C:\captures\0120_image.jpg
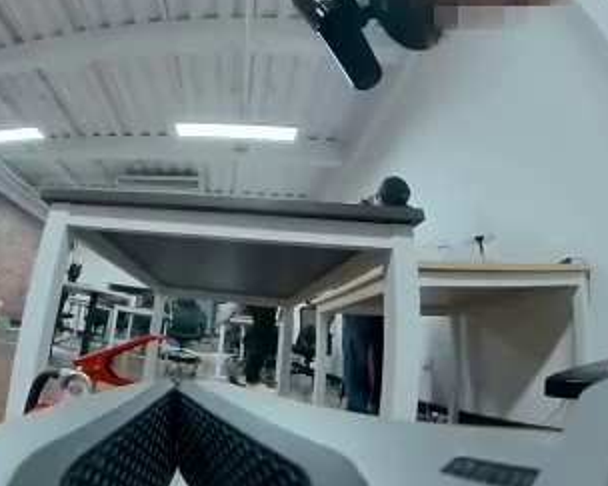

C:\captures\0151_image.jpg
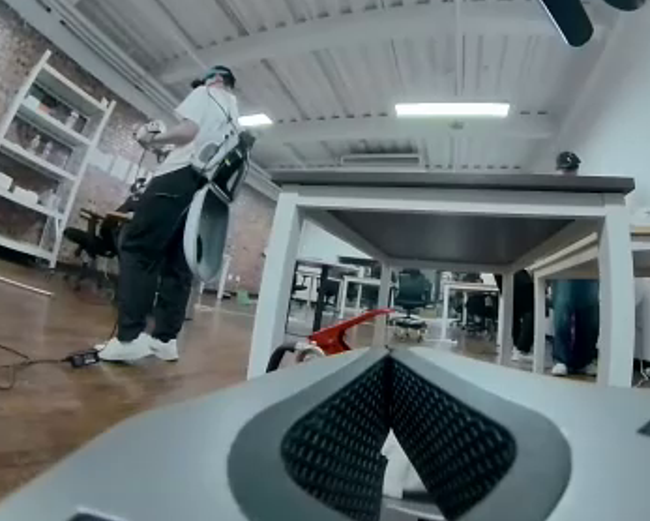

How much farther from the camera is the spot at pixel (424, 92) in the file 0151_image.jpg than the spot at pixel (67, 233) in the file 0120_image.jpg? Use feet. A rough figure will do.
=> 8 feet.
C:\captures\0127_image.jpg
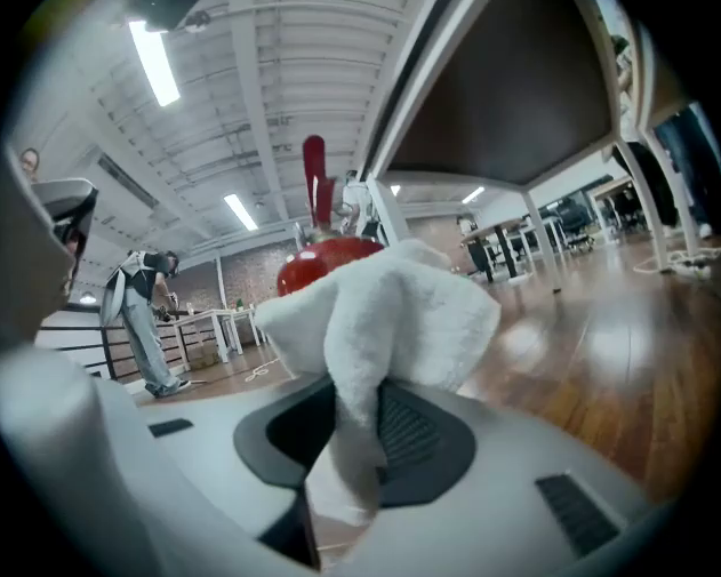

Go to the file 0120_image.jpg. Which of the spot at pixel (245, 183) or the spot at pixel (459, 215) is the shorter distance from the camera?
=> The spot at pixel (459, 215).
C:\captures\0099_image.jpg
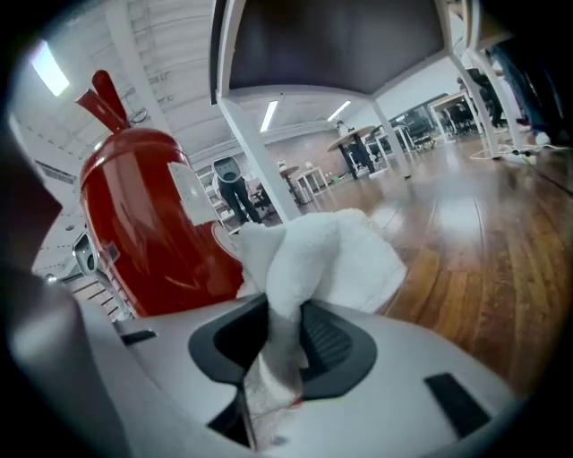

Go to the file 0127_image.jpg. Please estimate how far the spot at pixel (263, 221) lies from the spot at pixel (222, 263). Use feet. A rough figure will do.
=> 5 feet.
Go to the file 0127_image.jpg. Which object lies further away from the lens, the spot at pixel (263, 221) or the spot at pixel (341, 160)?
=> The spot at pixel (263, 221).
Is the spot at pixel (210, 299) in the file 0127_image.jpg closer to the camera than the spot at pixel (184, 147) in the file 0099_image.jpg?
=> Nope.
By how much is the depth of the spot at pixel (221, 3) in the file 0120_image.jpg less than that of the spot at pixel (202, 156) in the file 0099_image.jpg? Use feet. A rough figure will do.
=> 4 feet.
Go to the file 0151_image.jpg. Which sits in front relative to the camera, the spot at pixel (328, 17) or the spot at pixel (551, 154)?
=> The spot at pixel (328, 17).
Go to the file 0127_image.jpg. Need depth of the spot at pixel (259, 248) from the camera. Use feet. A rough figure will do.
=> 13 feet.
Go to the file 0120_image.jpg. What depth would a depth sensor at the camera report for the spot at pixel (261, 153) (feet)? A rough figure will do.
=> 13 feet.
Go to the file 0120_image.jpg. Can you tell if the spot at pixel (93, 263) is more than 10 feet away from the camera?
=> Yep.
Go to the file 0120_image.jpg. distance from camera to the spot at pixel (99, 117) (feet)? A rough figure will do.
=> 10 feet.
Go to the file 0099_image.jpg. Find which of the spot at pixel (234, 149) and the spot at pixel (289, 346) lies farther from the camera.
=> The spot at pixel (234, 149).
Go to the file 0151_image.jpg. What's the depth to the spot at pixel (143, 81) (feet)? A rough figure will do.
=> 10 feet.
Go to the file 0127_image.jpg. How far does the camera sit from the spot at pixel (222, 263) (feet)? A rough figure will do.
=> 11 feet.
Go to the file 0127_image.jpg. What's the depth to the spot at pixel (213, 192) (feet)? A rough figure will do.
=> 7 feet.
